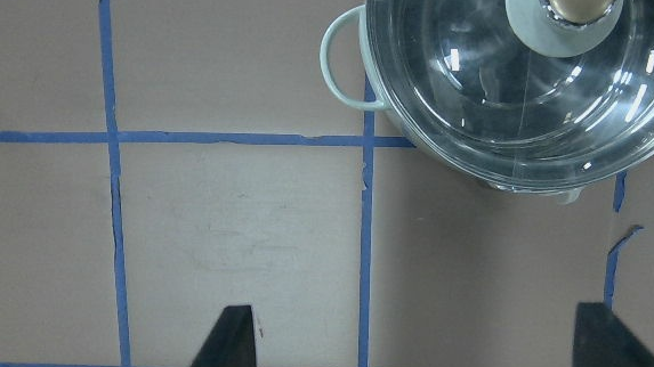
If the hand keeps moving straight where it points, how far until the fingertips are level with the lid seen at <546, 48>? 18.1 centimeters
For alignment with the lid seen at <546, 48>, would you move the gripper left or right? right
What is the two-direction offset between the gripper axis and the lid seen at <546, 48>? 8.6 centimeters right, 8.7 centimeters up
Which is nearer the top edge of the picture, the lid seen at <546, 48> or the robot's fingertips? the lid seen at <546, 48>
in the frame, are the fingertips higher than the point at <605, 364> yes
